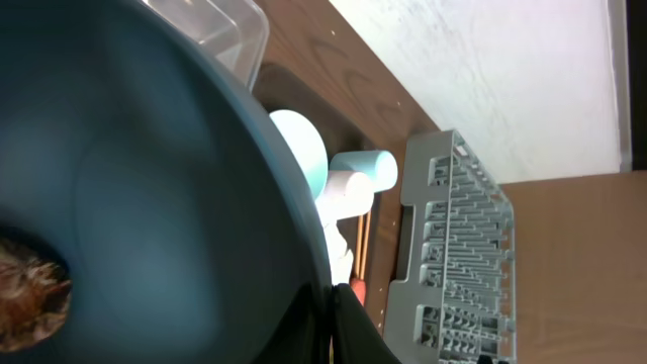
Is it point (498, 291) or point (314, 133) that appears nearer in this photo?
point (314, 133)

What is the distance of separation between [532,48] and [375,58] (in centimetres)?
27.6

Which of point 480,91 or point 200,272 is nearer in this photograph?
point 200,272

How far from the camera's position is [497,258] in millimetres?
873

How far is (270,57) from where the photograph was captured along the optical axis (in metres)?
0.443

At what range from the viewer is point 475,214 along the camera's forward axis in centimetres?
80.9

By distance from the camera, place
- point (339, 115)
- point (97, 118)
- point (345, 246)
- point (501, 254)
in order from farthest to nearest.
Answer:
1. point (501, 254)
2. point (339, 115)
3. point (345, 246)
4. point (97, 118)

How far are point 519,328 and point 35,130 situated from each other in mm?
1104

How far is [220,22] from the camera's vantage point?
12.78 inches

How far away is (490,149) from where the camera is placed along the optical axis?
0.904m

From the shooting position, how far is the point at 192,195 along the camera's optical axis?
0.374 ft

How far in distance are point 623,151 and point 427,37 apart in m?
0.642

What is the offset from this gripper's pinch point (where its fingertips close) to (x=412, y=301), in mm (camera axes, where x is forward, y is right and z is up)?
(478, 154, -175)

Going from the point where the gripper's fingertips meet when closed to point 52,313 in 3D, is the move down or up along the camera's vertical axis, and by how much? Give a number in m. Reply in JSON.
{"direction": "down", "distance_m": 0.021}

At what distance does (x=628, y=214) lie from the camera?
0.855m

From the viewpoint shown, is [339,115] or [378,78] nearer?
[339,115]

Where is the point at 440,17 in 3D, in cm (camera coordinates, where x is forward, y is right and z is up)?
(54.6, 19.2, 27.6)

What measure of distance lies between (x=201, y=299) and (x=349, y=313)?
0.075 meters

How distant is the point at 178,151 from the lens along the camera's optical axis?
11.0 centimetres

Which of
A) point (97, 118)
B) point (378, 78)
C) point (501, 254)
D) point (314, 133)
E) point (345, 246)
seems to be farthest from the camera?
point (501, 254)

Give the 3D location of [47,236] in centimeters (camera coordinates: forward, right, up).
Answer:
(13.0, -11.2, -2.2)

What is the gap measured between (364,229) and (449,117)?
41.6 centimetres

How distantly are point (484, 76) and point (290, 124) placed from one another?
0.458 metres

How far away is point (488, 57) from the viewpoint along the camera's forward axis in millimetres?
608

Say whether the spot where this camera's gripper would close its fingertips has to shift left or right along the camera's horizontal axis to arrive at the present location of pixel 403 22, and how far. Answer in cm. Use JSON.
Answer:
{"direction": "right", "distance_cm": 13.7}

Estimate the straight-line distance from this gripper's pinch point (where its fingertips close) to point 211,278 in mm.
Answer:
49

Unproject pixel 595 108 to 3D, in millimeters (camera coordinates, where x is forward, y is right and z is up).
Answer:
(694, 578, 158)
